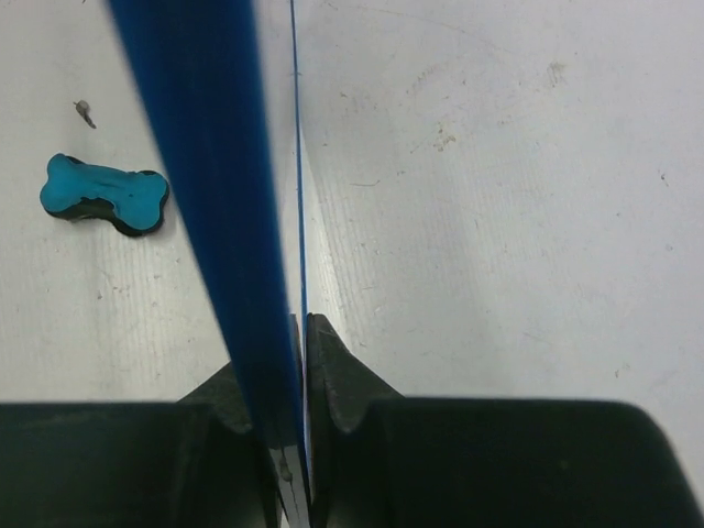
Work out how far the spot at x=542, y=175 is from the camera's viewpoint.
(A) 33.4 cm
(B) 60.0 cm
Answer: (A) 33.4 cm
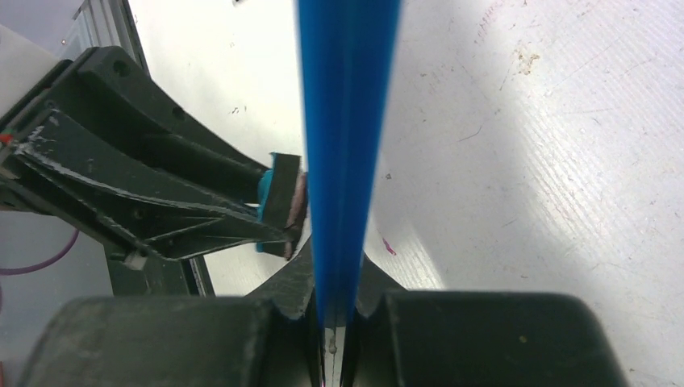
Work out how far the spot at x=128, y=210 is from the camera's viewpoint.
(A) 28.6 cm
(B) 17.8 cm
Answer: (B) 17.8 cm
